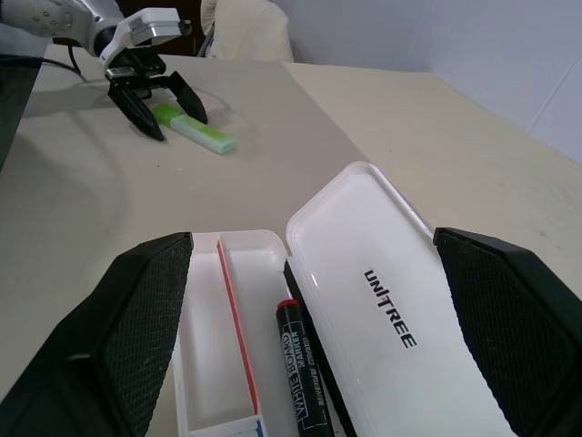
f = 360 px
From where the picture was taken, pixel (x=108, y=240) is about 283 mm away.
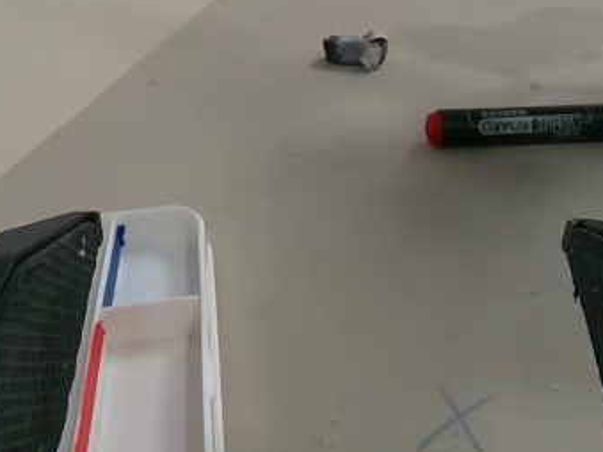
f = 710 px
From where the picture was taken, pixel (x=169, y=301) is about 238 mm away.
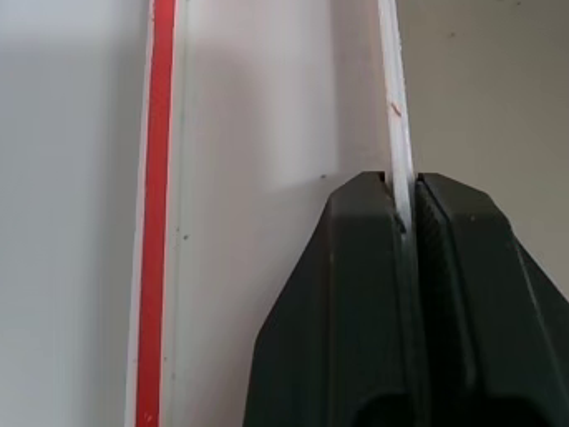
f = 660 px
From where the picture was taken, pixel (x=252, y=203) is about 111 mm away.
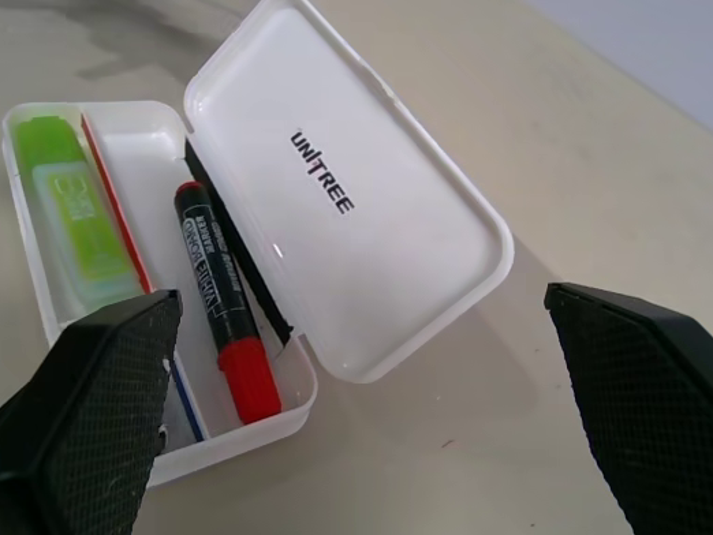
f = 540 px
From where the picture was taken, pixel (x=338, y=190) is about 227 mm away.
